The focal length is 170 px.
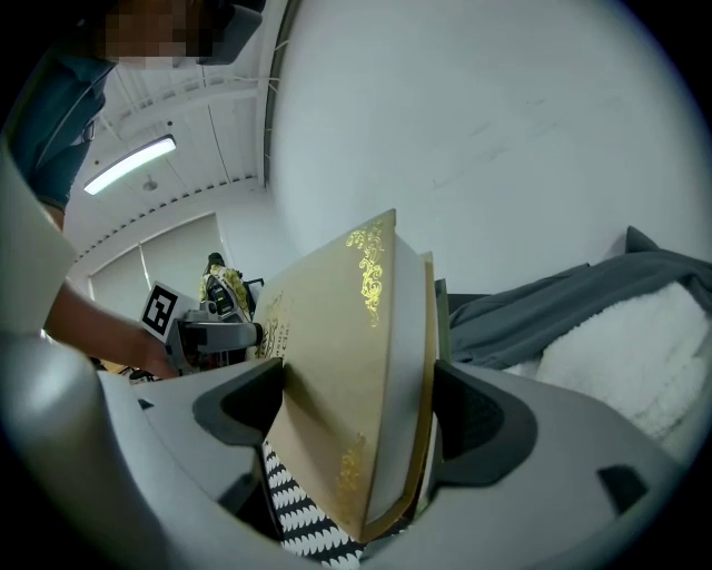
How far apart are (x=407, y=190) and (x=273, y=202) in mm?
3110

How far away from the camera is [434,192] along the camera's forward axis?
1.236ft

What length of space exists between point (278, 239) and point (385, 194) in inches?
108.96

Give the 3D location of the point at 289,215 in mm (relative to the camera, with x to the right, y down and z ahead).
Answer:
(-834, -857, 1897)

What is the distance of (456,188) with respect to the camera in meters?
0.323

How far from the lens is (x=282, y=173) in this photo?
1.653 m

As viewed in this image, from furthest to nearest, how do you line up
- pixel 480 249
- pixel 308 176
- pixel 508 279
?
pixel 308 176 → pixel 480 249 → pixel 508 279

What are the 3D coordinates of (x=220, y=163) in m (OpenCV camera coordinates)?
(-2.043, -1.824, 1.765)

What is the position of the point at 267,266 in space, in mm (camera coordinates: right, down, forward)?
(-1581, -328, 2737)

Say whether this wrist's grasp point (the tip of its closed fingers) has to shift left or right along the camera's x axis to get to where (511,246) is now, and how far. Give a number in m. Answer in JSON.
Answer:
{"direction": "right", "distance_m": 0.308}

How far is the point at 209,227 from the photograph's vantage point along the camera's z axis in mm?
2401

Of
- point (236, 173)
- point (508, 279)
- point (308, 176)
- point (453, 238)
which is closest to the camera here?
point (508, 279)

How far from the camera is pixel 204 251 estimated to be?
239.2 centimetres

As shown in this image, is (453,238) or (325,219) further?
(325,219)

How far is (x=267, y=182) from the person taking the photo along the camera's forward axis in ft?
8.395

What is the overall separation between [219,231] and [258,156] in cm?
148.4

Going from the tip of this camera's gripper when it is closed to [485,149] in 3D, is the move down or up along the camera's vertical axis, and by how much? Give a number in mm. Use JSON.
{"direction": "up", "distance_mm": 325}

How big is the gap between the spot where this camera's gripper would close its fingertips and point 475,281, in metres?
0.381

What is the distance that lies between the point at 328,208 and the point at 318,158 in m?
0.311

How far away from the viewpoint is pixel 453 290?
41.5cm

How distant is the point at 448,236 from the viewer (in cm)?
38.4

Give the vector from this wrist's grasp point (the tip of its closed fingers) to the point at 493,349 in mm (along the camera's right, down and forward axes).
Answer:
(241, 57, 129)

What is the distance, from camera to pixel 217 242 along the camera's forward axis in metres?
2.489

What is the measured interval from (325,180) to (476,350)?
102.5 centimetres

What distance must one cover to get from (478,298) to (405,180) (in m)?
0.380

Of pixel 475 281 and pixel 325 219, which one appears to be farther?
pixel 325 219

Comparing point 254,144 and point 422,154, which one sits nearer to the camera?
point 422,154
